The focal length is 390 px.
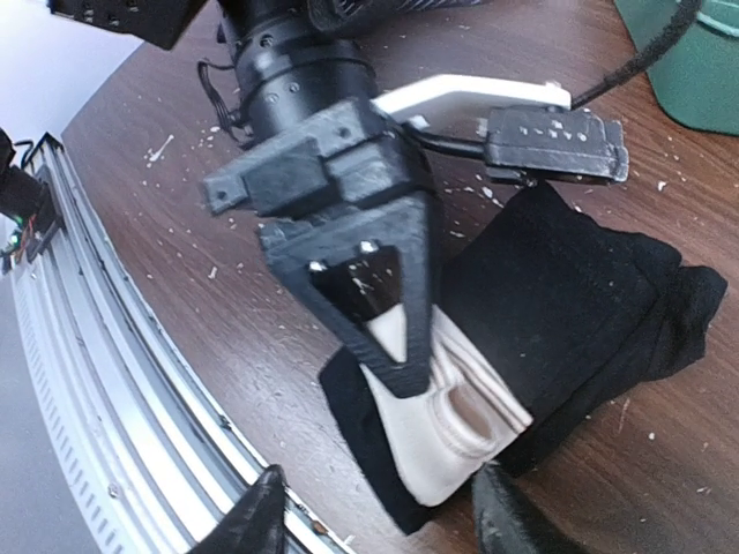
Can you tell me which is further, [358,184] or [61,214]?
[61,214]

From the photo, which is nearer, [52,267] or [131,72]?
[52,267]

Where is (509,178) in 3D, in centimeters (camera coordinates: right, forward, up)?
(4.8, 13.2, 3.4)

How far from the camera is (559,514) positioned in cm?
13.5

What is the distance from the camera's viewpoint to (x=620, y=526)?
12.3 centimetres

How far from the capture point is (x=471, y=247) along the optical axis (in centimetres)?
17.8

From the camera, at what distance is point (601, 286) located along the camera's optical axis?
15.0 centimetres

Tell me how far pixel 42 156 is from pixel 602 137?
0.718m

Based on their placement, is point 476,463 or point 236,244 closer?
point 476,463

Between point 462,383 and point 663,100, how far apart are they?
0.685ft

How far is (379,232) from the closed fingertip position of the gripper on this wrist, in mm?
81

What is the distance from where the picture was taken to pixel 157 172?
0.305 meters

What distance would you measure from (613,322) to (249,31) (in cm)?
19.3

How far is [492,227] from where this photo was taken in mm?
175

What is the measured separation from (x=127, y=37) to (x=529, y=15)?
0.597m

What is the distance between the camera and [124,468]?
201mm

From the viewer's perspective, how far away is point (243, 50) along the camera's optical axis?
0.448ft

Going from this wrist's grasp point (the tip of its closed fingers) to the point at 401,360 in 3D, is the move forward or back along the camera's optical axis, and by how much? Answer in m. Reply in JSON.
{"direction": "forward", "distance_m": 0.060}

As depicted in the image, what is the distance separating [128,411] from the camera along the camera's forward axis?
21.9 cm

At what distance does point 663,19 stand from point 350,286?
0.285m

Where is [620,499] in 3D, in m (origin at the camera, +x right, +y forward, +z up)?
(0.107, 0.128, -0.098)

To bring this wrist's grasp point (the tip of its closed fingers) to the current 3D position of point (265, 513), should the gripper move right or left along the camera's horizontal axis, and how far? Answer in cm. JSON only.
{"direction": "left", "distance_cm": 2.6}

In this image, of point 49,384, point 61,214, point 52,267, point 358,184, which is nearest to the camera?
point 358,184

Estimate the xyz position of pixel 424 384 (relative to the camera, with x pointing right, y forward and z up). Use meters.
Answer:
(0.020, 0.151, -0.044)

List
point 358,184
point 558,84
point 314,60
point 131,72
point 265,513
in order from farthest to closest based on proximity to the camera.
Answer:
point 131,72 → point 558,84 → point 314,60 → point 358,184 → point 265,513

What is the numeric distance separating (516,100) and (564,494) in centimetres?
15.9

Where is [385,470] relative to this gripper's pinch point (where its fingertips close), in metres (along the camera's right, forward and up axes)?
(0.003, 0.067, -0.032)
